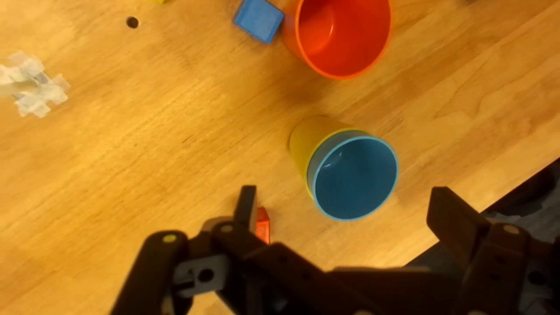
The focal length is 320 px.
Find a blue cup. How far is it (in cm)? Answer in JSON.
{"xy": [352, 169], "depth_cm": 32.4}
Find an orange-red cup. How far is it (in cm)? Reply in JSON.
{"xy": [335, 29], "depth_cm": 31.2}
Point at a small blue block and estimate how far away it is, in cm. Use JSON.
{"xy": [259, 16], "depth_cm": 26.7}
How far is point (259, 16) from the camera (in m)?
0.266
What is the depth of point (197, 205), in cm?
35.1
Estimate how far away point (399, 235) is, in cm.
44.6
